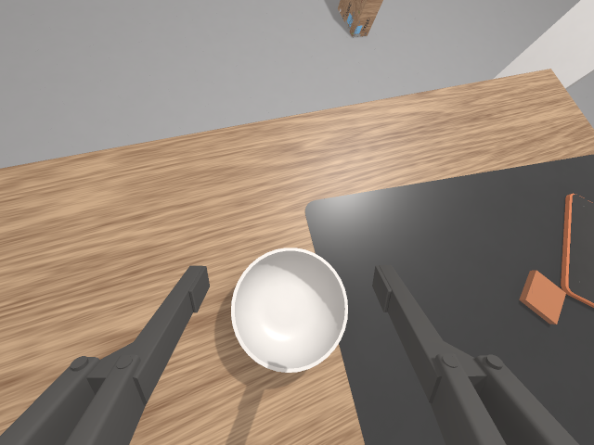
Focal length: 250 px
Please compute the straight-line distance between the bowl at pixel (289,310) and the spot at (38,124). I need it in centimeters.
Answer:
Around 138.2 centimeters.
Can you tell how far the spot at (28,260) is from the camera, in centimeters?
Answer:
The depth is 23.0 centimeters.
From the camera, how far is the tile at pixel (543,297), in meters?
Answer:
I'd say 0.311 meters.
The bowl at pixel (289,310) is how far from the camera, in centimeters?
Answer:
25.5 centimeters or so.
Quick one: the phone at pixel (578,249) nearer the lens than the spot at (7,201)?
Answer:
no
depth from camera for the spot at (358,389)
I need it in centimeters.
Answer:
Estimated at 25.0 centimeters.
